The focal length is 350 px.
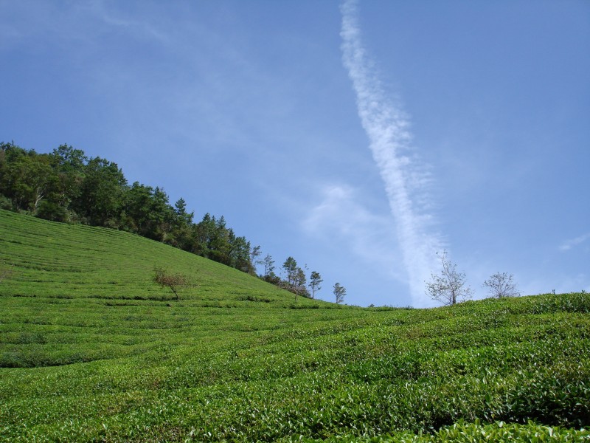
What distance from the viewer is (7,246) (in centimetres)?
7094

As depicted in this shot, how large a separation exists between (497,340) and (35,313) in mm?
50691

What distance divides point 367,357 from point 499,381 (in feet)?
21.9

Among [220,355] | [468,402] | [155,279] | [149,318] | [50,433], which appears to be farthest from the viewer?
[155,279]

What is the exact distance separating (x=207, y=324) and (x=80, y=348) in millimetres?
14786

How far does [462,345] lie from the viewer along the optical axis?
16.0 metres

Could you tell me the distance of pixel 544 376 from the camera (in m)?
9.98

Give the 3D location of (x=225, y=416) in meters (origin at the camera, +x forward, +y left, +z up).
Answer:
(11.02, 2.20, -6.15)

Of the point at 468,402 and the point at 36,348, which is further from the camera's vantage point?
the point at 36,348

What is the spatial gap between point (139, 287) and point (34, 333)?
26.1m

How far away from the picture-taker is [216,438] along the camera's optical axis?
395 inches

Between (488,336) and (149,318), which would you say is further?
(149,318)

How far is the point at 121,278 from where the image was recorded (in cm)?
6800

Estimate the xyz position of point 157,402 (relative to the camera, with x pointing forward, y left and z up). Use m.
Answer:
(14.25, 5.61, -7.35)

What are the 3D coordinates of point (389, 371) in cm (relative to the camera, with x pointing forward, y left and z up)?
(1370, -371, -588)

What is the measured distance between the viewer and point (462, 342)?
1636 cm

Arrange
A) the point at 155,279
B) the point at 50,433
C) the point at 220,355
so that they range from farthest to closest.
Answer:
1. the point at 155,279
2. the point at 220,355
3. the point at 50,433

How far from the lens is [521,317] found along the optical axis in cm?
1942

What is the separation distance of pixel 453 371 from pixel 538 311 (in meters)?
12.0

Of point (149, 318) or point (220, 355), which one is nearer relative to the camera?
point (220, 355)

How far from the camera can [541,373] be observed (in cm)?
1013

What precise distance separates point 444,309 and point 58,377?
27537mm

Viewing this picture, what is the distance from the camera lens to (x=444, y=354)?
1423 cm
